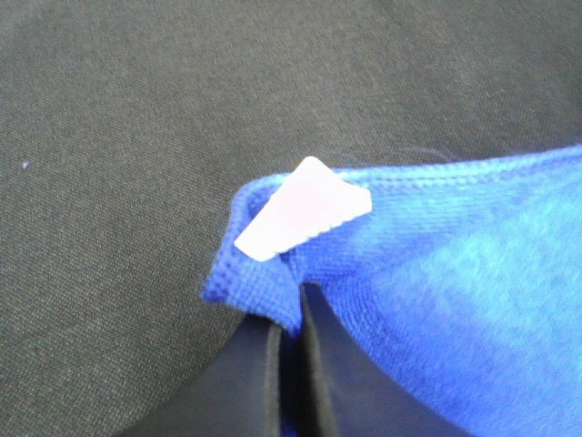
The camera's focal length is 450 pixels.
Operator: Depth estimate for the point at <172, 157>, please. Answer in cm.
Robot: Estimated at 27.9 cm.
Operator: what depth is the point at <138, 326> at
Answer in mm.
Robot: I'd estimate 237 mm.
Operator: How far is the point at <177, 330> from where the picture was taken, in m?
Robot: 0.233 m from the camera.
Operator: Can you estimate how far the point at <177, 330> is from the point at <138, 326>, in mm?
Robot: About 21 mm.
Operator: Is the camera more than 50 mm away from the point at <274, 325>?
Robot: yes
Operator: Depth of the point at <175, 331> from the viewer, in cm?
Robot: Roughly 23.3 cm from the viewpoint.
